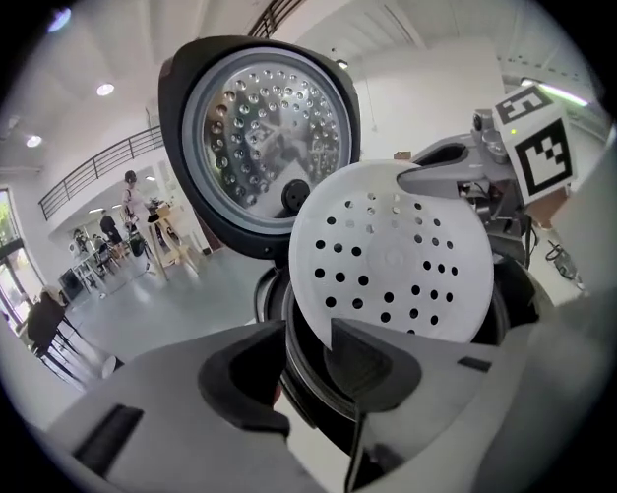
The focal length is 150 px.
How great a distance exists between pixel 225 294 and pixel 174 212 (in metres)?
1.198

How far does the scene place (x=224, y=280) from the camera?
1.359 metres

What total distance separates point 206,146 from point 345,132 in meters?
0.200

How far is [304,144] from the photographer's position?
0.562ft

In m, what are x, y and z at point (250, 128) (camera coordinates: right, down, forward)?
(-0.060, -0.123, 0.123)

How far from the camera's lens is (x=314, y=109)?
0.504 feet

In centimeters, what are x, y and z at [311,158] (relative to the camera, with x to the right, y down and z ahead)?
(0.4, -12.2, 18.8)

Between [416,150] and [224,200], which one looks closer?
[224,200]

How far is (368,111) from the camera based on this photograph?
181.4 cm

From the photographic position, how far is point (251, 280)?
52.40 inches

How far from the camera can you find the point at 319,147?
186 millimetres

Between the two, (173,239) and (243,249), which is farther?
(173,239)

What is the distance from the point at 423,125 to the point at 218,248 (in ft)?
10.920

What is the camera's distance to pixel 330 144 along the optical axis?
0.638 feet

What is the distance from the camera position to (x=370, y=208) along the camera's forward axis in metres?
0.154

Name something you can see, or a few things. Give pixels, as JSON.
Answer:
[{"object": "inner pot", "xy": [304, 400]}]

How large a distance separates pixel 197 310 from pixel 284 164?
1.491 meters

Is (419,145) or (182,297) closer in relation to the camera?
(182,297)
